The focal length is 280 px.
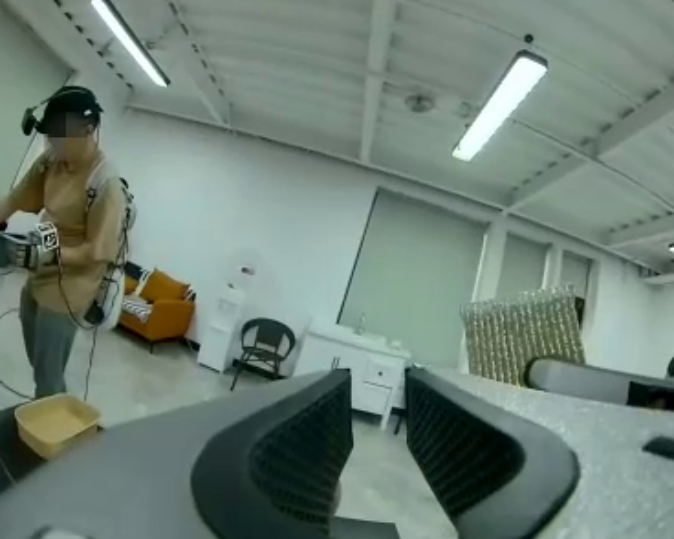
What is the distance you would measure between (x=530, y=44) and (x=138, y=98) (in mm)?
5179

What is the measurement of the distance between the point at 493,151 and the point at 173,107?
4346 mm

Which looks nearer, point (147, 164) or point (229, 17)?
point (229, 17)

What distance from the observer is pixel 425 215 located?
3.416 meters

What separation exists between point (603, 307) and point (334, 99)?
4628 millimetres

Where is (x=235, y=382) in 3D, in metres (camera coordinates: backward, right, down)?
(-2.632, -1.003, 1.106)

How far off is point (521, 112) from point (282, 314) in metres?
3.185

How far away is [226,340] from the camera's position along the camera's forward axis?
114.73 inches

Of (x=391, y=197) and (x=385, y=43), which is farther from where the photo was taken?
(x=391, y=197)

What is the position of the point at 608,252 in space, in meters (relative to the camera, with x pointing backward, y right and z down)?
(-3.049, 4.169, -0.145)

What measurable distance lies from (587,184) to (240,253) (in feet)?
13.445

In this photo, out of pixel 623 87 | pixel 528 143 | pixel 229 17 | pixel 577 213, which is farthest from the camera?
pixel 577 213

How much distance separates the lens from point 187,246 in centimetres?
335.8

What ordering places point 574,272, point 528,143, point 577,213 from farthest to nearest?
point 574,272, point 577,213, point 528,143

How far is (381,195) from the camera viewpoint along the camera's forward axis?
136.00 inches

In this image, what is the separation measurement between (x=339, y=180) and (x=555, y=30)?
9.152ft

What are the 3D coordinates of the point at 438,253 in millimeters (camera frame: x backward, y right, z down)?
(-3362, 1295, -185)

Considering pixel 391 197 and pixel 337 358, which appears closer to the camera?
pixel 337 358

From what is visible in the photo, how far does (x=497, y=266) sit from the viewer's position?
322.1 cm

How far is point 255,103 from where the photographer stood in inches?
116.93

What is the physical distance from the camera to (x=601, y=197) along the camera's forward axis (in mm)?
2224

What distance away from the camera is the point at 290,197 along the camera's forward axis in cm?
341.1

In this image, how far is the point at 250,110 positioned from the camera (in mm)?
3172
